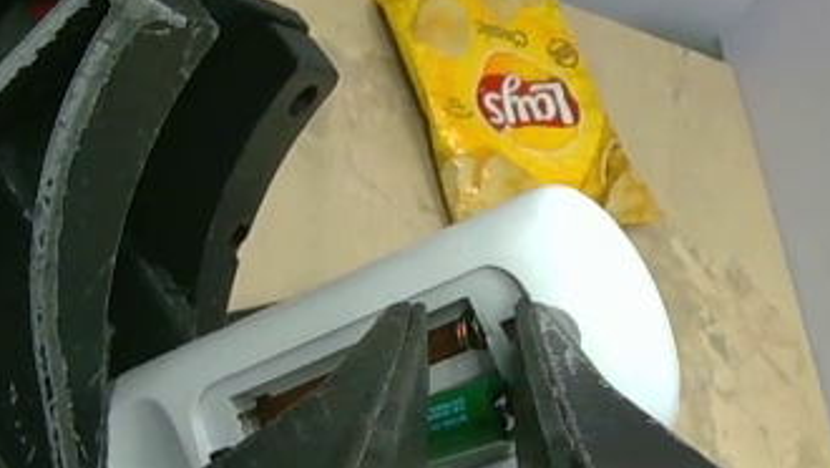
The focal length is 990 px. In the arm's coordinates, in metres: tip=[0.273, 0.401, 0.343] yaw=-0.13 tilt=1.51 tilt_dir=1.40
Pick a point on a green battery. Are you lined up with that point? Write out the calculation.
Green battery: pixel (466, 413)
Going straight down, the gripper lands at: (468, 323)
Offset right in the image ~ 0.003 m
Offset up in the image ~ -0.013 m
Image right, in the arm's axes = (cos(yaw), sin(yaw)) = (cos(-0.13), sin(-0.13)) = (0.992, -0.130)
Image up, in the arm's axes = (-sin(yaw), cos(yaw)) = (0.130, 0.992)
Move = offset right * image right + offset up * image up = 0.003 * (0.992, -0.130) + (-0.013) * (0.130, 0.992) = (0.001, -0.013) m
New position = tip + move = (0.273, 0.401) + (0.001, -0.013) = (0.274, 0.388) m
Distance to move = sqrt(0.001**2 + (-0.013)**2) = 0.013 m
Lined up (within 0.02 m)? 0.013 < 0.02, so yes
